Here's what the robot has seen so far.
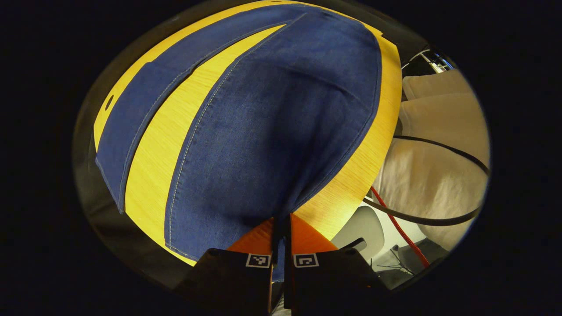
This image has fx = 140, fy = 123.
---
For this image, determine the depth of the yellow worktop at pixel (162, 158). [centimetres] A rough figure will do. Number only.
13
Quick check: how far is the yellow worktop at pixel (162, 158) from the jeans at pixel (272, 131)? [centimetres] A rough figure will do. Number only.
14
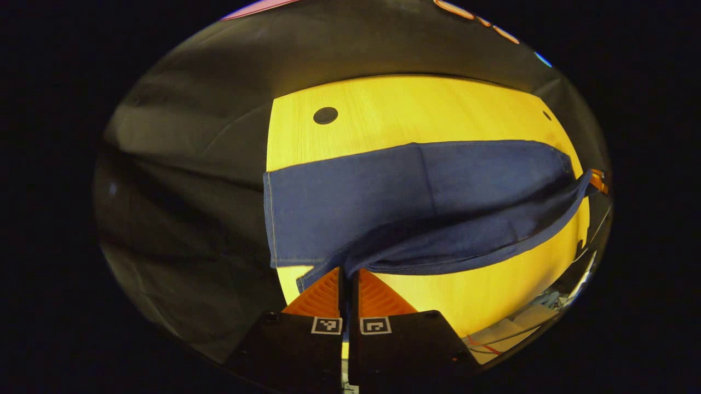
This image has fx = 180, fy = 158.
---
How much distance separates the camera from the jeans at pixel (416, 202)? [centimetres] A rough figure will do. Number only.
26
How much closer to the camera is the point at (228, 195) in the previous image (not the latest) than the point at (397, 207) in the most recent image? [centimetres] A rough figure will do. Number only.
13
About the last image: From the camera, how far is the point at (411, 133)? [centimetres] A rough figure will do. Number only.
29
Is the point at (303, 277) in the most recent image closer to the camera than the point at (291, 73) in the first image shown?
No
